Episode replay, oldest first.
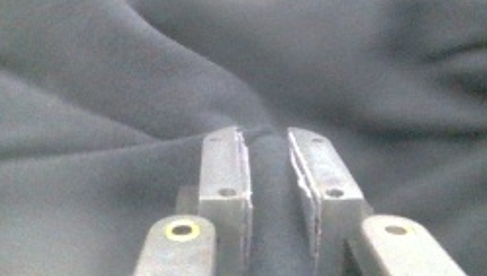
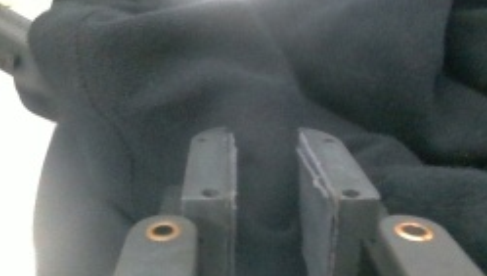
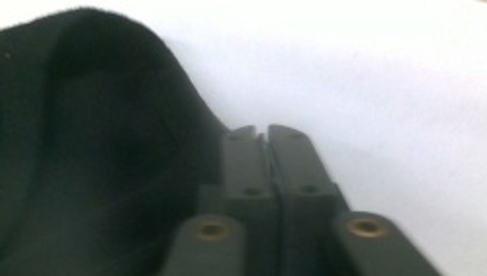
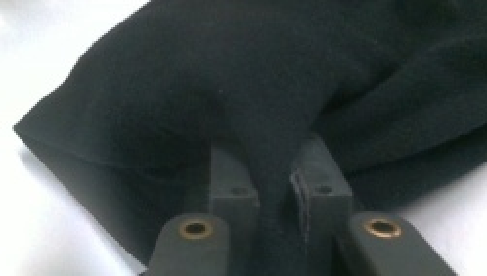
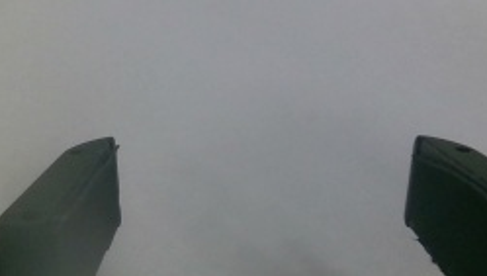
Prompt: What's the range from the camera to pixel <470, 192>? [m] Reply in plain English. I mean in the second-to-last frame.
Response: Pixel <470, 192> lies at roughly 0.160 m from the camera.

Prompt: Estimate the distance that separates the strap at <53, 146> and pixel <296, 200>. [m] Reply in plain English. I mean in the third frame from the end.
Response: Pixel <296, 200> lies at a distance from the strap at <53, 146> of about 0.090 m.

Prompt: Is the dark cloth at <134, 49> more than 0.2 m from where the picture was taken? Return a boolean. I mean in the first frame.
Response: false

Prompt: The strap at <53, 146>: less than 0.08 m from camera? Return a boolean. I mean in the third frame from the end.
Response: false

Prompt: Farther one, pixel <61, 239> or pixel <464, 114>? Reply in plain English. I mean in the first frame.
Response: In terms of distance to the camera, between pixel <61, 239> and pixel <464, 114> the larger belongs to pixel <464, 114>.

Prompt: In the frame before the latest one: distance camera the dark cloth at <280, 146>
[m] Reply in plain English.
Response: The camera sees the dark cloth at <280, 146> at a depth of 0.100 m.

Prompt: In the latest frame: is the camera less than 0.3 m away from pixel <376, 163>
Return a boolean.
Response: true

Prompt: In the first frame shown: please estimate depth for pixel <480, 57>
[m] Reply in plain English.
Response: The z-distance from the camera to pixel <480, 57> is 0.181 m.

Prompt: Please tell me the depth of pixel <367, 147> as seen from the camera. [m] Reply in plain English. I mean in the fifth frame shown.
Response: Relative to the camera, pixel <367, 147> sits at a depth of 0.169 m.

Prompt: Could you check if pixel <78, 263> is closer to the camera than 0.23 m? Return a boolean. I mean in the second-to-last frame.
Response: true

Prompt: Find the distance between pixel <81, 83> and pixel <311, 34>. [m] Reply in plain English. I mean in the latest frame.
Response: The segment joining pixel <81, 83> and pixel <311, 34> has a length of 0.117 m.

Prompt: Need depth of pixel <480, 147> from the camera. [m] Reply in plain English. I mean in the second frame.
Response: Looking through the camera, pixel <480, 147> is about 0.143 m away.

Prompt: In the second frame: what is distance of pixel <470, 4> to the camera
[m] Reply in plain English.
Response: The distance from the camera to pixel <470, 4> comes out to 0.156 m.

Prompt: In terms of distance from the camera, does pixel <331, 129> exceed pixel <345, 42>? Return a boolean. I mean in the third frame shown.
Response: false

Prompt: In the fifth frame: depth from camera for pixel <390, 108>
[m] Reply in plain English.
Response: The range from the camera to pixel <390, 108> is 0.183 m.

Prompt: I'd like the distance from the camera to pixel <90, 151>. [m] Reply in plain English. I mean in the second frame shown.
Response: Pixel <90, 151> has a depth from the camera of 0.128 m.

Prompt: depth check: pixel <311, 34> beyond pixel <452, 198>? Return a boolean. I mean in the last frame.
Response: true

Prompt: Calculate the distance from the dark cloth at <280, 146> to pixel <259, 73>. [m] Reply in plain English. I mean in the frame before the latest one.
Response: Taking depth into account, the dark cloth at <280, 146> and pixel <259, 73> are 0.029 m apart.

